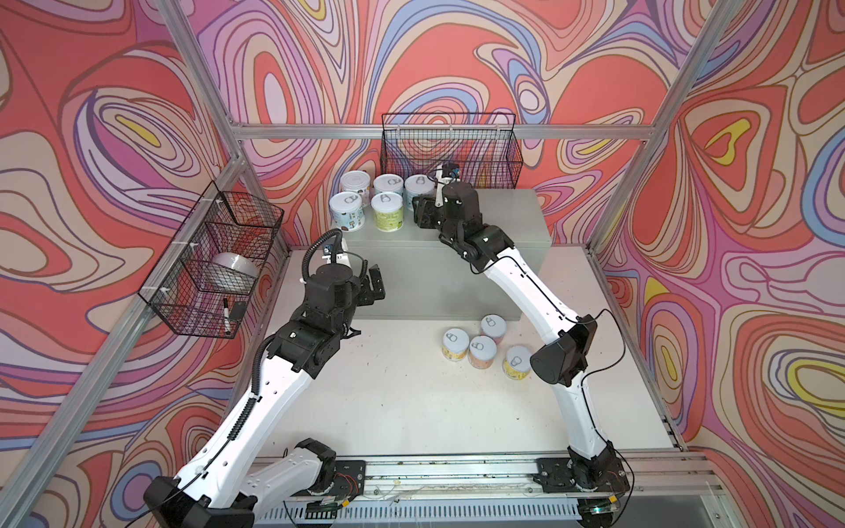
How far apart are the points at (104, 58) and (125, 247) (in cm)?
33.0
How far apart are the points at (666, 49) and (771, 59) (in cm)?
22.3
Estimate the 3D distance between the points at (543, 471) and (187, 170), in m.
1.097
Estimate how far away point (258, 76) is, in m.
0.825
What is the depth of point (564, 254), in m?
1.261
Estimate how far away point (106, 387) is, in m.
0.530
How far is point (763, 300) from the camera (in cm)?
64.2
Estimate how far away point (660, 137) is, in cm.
92.3
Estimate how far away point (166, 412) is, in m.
0.696
